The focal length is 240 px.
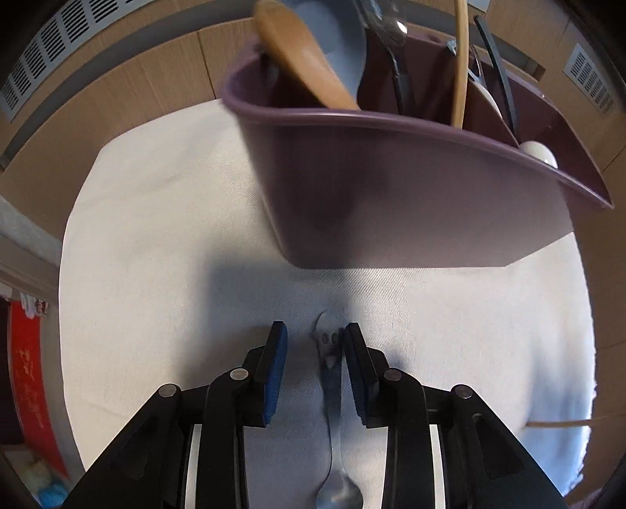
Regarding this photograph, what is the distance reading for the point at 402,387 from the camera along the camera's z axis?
6.5 cm

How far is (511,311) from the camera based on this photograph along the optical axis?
0.11 metres

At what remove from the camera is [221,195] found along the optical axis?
0.13m

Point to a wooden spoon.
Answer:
(305, 63)

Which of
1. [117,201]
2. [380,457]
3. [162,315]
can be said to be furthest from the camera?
[117,201]

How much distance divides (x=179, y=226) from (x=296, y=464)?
0.14m

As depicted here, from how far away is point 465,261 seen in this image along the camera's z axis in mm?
108

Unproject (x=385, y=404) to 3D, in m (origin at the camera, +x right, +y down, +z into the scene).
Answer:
(0.023, 0.044, 0.065)

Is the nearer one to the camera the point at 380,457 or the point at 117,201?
the point at 380,457

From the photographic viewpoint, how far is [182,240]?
118 mm

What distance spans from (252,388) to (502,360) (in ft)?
0.43

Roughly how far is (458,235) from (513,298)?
0.08 m

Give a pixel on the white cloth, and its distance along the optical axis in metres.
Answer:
[157, 274], 0.112 metres

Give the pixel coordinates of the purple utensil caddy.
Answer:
(411,204)

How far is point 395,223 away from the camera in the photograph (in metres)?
0.08

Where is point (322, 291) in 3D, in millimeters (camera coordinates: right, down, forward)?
(4, 12, 111)

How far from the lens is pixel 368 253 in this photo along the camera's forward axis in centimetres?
10.1

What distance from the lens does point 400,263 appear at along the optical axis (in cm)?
11.0

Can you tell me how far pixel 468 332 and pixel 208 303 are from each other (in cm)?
13.3

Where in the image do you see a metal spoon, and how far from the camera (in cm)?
(327, 341), 10.4 cm

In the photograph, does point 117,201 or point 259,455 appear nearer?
point 259,455
